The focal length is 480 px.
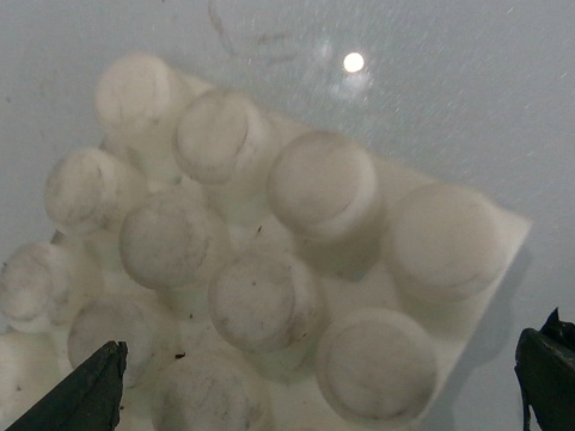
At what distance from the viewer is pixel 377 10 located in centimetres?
14.8

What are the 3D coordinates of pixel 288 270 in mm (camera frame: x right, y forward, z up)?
(0, 113, -13)

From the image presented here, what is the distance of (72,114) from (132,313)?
0.091 m

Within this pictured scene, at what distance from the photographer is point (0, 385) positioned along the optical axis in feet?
0.424

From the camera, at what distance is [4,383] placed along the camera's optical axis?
12.9 cm

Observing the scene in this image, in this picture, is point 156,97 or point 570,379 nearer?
point 570,379

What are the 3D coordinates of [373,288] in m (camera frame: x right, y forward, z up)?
(0.021, 0.115, -0.018)

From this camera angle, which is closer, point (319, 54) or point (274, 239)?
point (274, 239)

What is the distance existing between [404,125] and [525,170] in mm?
34

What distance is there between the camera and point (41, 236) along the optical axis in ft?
0.553

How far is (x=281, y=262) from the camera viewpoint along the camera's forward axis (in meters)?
0.114

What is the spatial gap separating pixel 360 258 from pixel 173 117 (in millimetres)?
64

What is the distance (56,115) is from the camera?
0.177 metres

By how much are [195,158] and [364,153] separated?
0.141 feet

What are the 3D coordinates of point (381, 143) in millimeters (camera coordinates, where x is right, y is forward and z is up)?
(27, 140, 20)

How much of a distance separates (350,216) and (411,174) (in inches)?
0.96

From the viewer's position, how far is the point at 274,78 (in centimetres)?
15.3

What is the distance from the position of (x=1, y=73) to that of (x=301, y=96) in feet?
0.423

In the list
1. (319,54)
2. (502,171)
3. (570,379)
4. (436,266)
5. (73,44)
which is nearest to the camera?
(570,379)

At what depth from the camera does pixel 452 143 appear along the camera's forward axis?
0.135 meters

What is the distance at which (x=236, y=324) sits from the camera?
111mm

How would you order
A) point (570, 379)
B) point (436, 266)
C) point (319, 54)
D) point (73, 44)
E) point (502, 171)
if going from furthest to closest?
point (73, 44) > point (319, 54) > point (502, 171) > point (436, 266) > point (570, 379)

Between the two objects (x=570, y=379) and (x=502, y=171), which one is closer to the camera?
(x=570, y=379)
